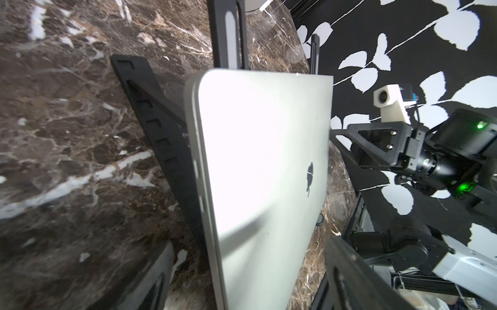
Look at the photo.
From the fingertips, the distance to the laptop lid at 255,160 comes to 2 in.
